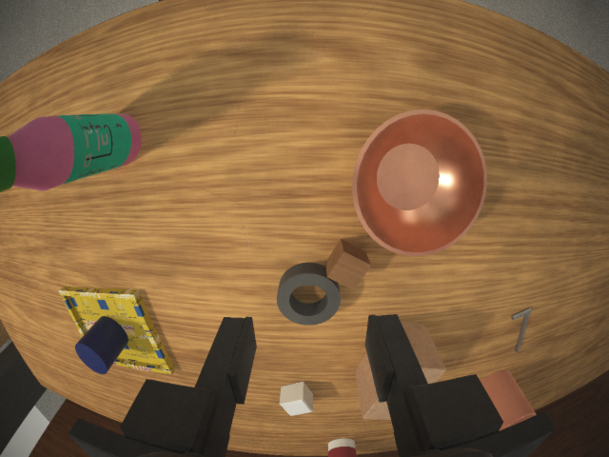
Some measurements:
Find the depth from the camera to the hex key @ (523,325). 253 mm.
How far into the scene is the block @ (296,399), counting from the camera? 261 mm.
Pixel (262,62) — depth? 175 mm.
